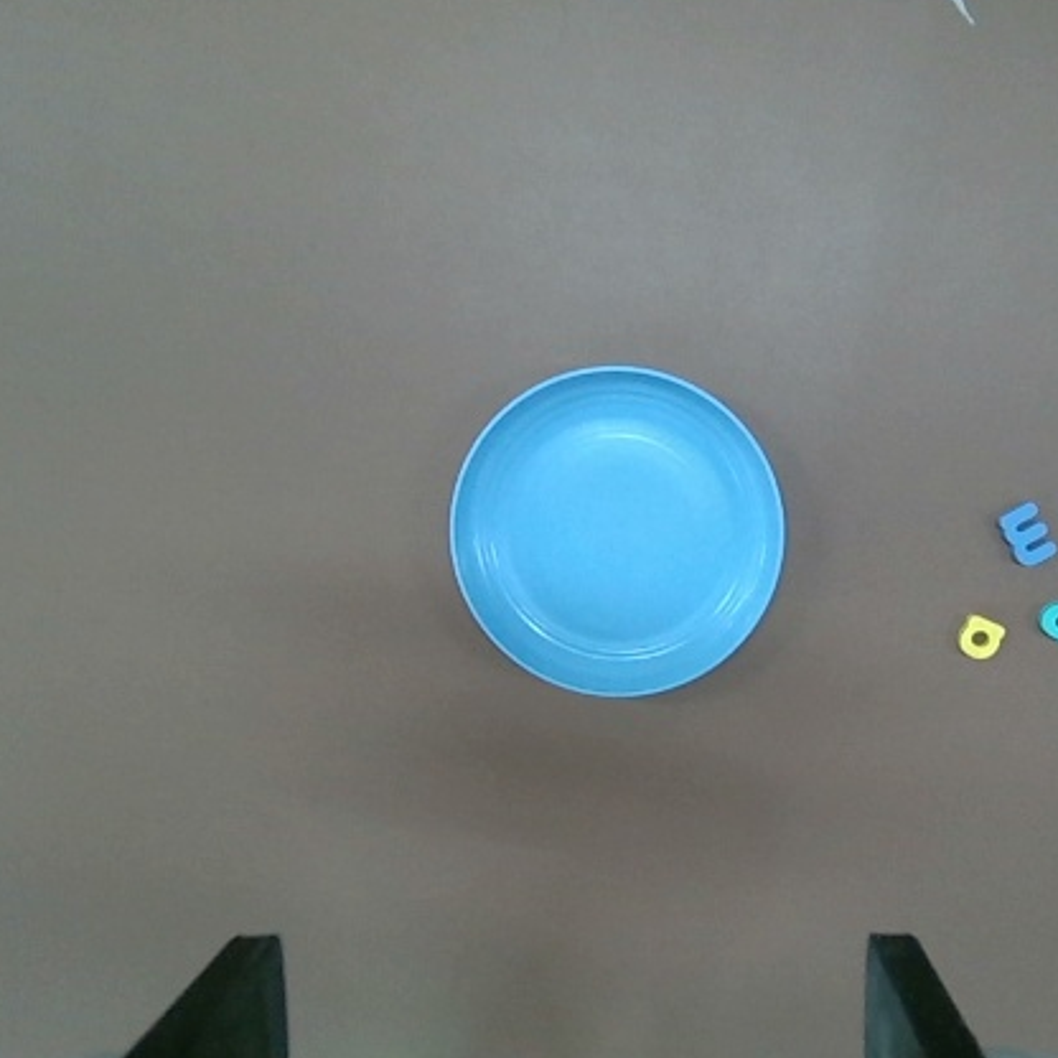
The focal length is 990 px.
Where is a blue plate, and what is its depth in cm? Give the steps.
Location: (619, 520)
Edges: (451, 531), (782, 531)
Size in the image = 782 − 451 = 331 px
Actual size ≈ 19.6 cm
Distance from the camera = focal length × actual size ÷ size in the image = 990 × 19.6 ÷ 331 = 58.6 cm
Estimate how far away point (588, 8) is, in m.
0.549
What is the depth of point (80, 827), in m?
0.654
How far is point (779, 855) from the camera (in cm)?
64.5
